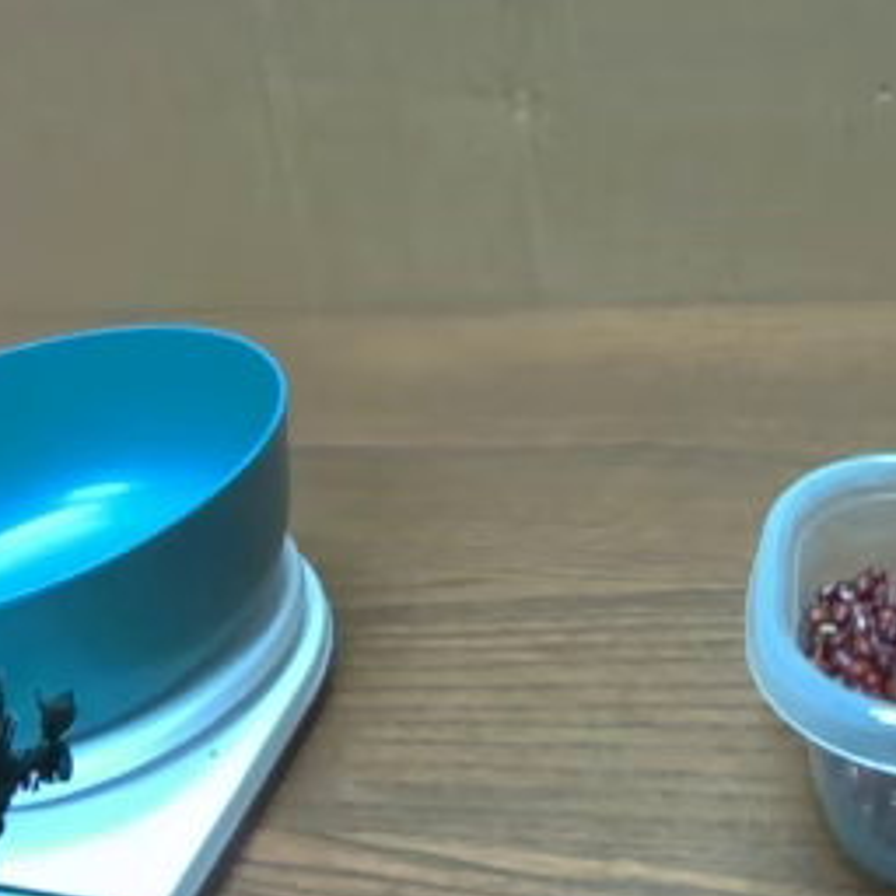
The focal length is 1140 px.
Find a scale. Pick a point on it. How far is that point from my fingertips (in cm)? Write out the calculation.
Where the fingertips would meet: pixel (565, 754), depth ≈ 9.5 cm
Scale: pixel (113, 845), depth ≈ 30.3 cm
Ahead = object depth − fingertip depth = 30.3 − 9.5 = 20.8 cm
Right of the fingertips ≈ -12.2 cm
Down from the fingertips ≈ 10.2 cm
Straight-line distance = √(ahead² + right² + down²) = √(20.8² + (-12.2)² + 10.2²) = 26.2 cm
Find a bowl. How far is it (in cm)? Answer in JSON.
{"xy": [12, 533], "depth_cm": 40.6}
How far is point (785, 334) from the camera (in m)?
0.59
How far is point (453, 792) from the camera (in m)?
0.34
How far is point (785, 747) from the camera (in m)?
0.34
